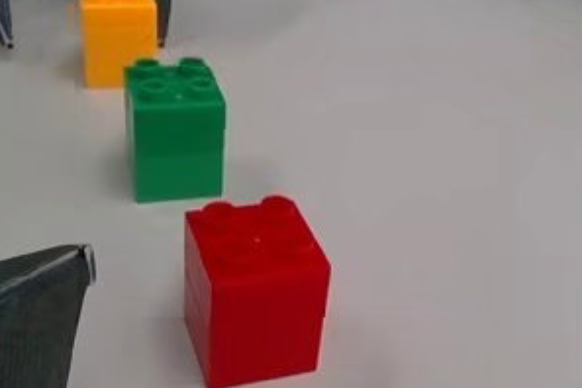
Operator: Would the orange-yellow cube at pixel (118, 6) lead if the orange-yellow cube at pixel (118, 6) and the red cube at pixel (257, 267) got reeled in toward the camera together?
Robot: no
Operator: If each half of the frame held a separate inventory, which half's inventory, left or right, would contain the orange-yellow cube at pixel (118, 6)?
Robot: left
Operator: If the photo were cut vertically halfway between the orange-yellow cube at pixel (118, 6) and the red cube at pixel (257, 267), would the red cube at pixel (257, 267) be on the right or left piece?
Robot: right
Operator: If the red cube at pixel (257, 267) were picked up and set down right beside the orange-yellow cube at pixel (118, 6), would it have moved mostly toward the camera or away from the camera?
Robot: away from the camera
